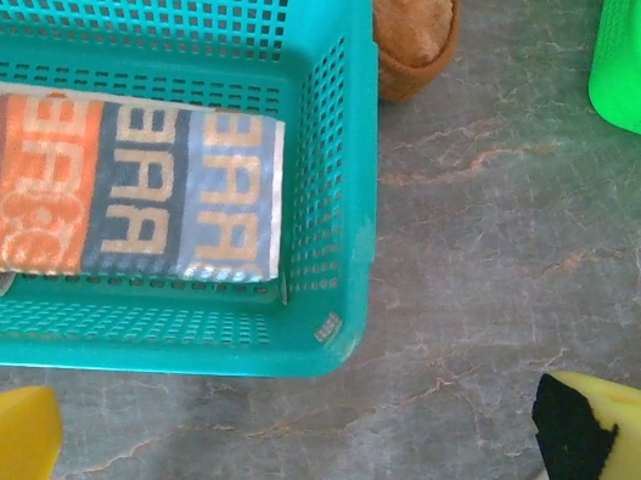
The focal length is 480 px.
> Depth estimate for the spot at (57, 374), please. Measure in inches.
That's 12.9 inches.
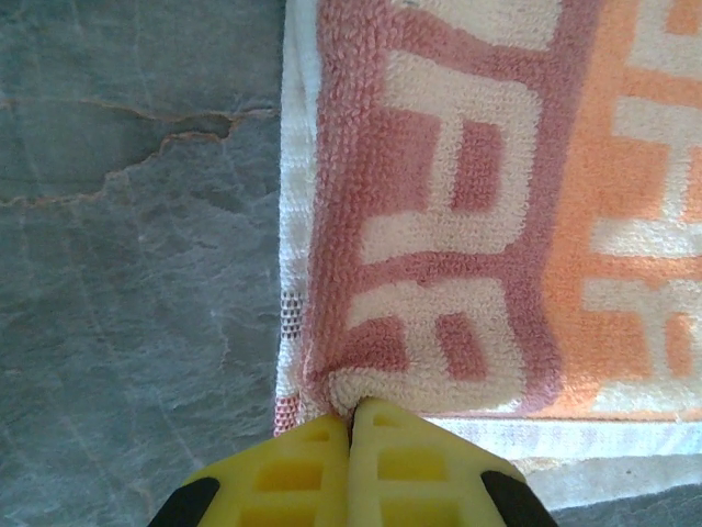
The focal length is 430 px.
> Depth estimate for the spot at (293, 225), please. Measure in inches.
That's 3.5 inches.
